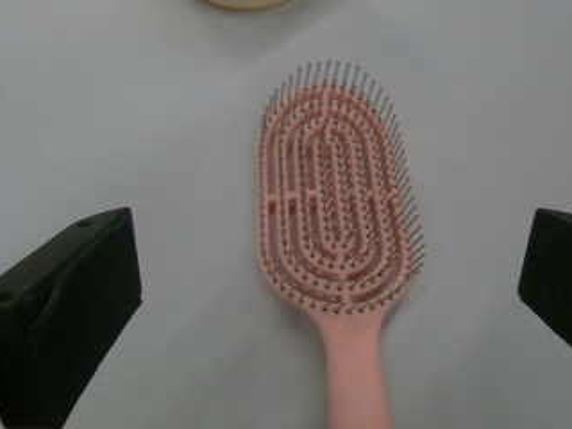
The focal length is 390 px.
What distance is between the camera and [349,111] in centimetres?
20.4

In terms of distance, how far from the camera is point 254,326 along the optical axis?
0.171 m

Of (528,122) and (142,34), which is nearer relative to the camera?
(528,122)

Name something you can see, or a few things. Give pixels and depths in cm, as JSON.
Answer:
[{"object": "brush", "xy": [336, 222], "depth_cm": 18.1}]

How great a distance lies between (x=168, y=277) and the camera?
17.9 centimetres

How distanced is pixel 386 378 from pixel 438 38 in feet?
0.690

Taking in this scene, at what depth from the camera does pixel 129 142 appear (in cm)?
20.9

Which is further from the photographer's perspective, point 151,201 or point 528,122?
point 528,122

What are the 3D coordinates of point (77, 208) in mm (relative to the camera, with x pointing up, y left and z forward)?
(3, 103, 192)

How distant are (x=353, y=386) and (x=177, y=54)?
208 mm

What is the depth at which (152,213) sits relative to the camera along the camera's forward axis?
192 millimetres

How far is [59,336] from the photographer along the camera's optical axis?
6.4 centimetres

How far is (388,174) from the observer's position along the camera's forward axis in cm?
19.6

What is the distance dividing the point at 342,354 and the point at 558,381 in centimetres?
9.9

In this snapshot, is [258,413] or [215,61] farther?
[215,61]

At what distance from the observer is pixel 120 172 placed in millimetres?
201

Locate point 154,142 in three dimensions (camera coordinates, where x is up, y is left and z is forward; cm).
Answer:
(3.9, 7.1, 21.0)

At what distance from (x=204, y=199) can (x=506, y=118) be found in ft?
0.583
